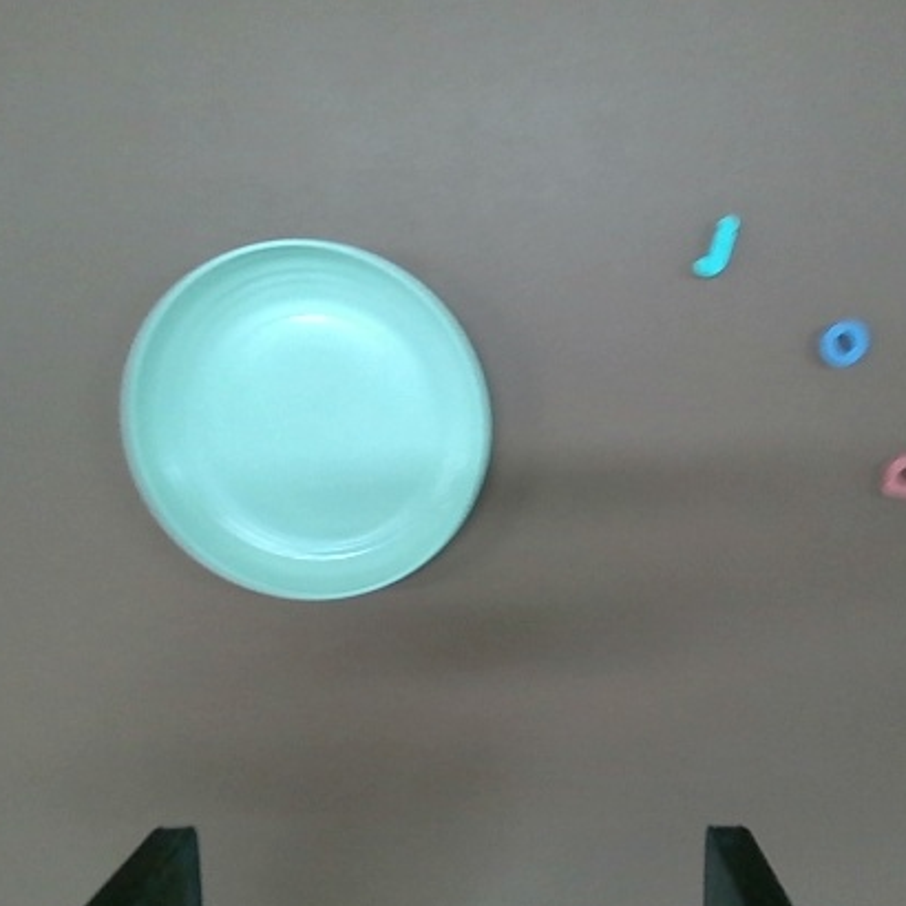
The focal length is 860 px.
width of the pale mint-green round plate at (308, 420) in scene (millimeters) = 198
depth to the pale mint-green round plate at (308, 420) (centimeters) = 48.5
